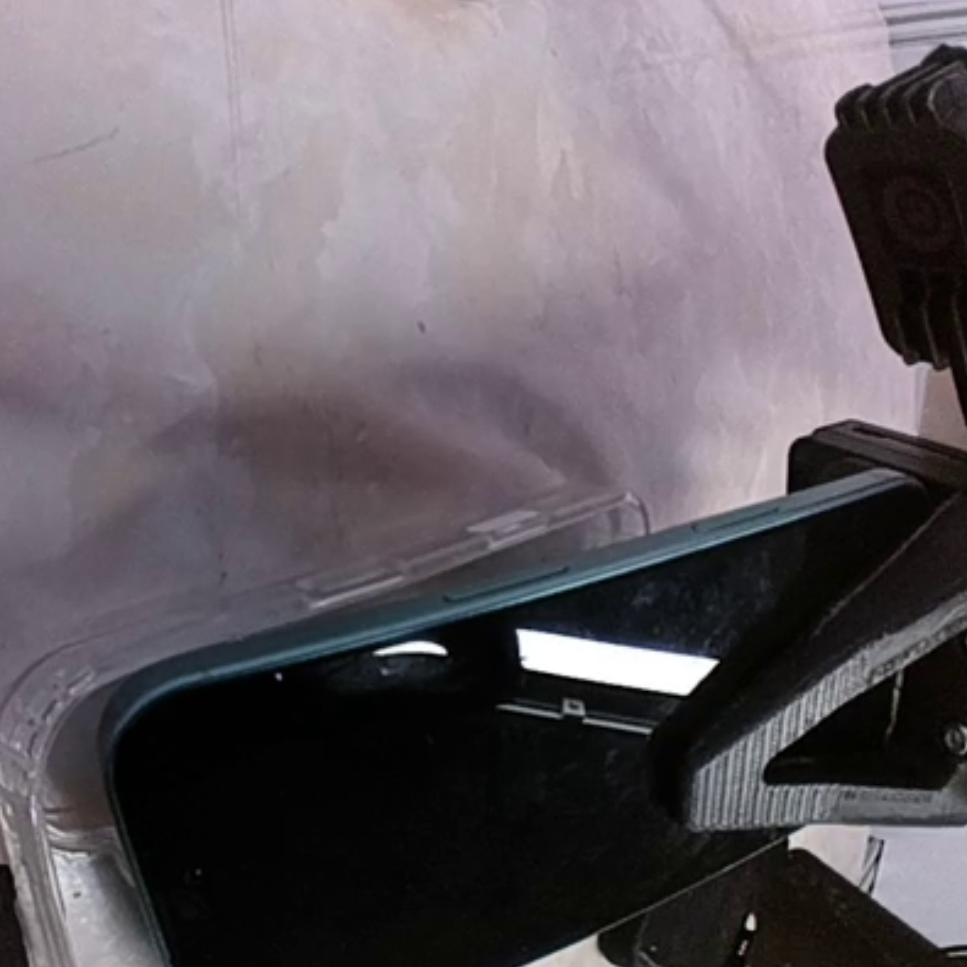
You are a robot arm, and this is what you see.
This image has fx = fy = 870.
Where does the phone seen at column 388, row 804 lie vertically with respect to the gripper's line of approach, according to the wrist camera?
Up: 0.3 centimetres
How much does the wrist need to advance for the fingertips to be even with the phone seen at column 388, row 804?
1.6 centimetres
